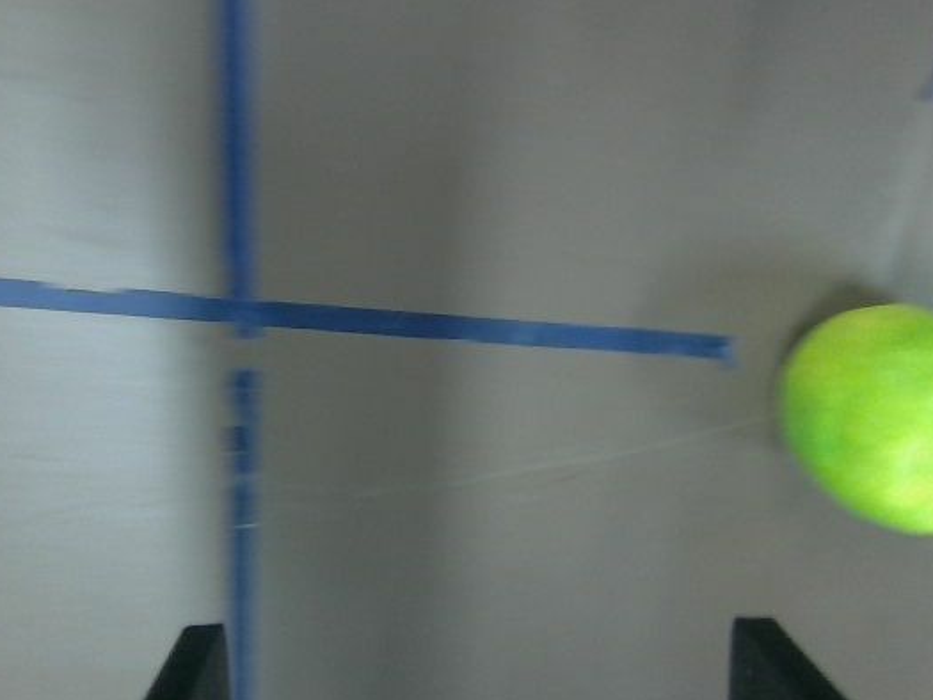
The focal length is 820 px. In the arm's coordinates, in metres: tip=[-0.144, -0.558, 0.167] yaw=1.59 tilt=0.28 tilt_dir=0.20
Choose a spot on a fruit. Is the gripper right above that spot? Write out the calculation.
Fruit: at (877, 384)
Spot straight below the gripper: (417, 324)
Gap right in the picture ≈ 0.164 m
Gap up in the picture ≈ -0.013 m
Picture right, in the arm's axes = (cos(yaw), sin(yaw)) = (cos(1.59), sin(1.59)) = (-0.019, 1.000)
Picture up, in the arm's axes = (-sin(yaw), cos(yaw)) = (-1.000, -0.019)
Move = gap right · picture right + gap up · picture up = 0.164 · (-0.019, 1.000) + (-0.013) · (-1.000, -0.019) = (0.010, 0.164) m
Goal = tip + move = (-0.144, -0.558) + (0.010, 0.164) = (-0.134, -0.394) m
Length of the move = √(0.010² + 0.164²) = 0.164 m
Lined up (within 0.02 m)? 0.164 ≥ 0.02, so no
